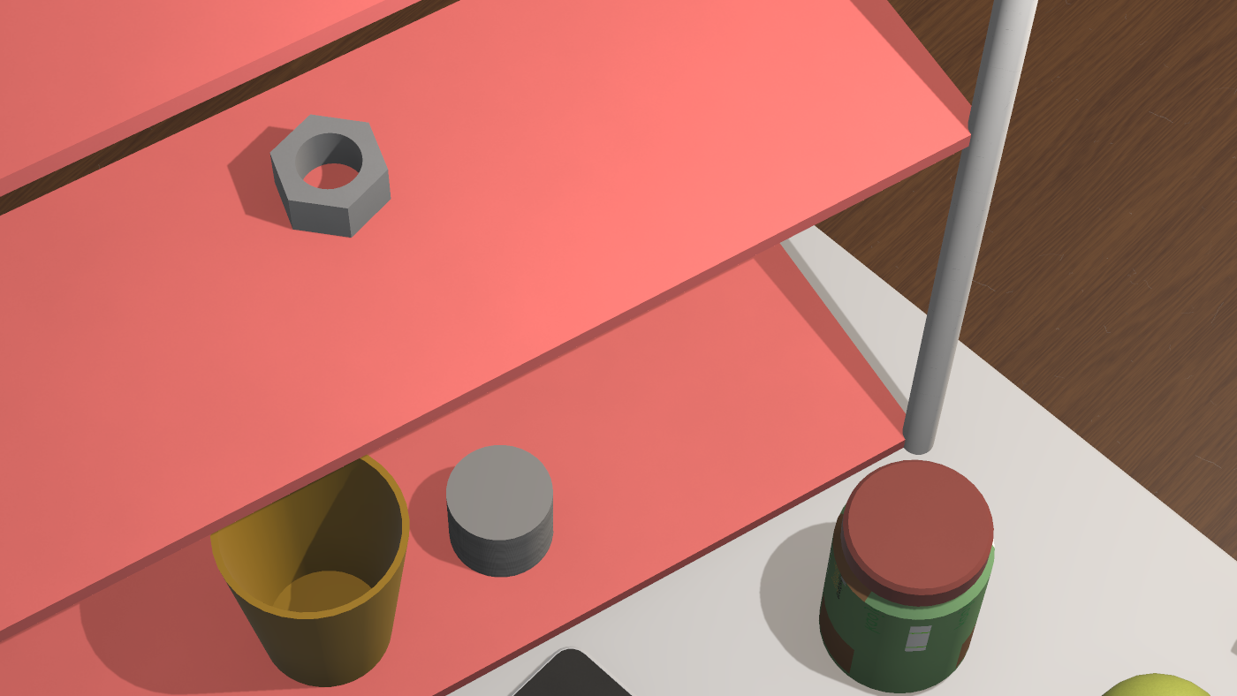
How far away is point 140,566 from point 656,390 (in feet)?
1.210

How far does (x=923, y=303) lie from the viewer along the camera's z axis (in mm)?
2062

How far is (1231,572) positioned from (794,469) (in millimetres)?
200

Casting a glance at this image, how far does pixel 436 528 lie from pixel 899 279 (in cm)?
84.7

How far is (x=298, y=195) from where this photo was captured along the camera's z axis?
1054mm

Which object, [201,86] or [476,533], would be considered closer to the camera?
[201,86]

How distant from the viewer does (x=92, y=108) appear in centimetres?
79.9

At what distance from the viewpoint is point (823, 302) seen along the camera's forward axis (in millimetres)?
1355

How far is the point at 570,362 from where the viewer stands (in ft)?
4.356

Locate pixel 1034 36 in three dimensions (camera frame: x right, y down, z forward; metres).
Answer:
(0.315, -0.236, 2.181)

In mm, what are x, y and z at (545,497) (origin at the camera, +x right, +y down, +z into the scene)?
(-32, 65, 1251)

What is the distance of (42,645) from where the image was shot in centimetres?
125.3

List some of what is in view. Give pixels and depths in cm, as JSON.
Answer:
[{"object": "cylinder", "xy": [500, 510], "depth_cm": 124.8}, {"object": "cup", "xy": [321, 571], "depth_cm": 126.8}]

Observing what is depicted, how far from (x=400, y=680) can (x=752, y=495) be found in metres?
0.179

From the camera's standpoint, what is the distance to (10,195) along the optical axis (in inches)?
82.52

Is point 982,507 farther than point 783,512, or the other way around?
point 783,512

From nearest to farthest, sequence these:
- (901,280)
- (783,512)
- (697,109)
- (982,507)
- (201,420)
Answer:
(201,420) → (697,109) → (982,507) → (783,512) → (901,280)

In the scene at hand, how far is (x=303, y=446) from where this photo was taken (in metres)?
1.025
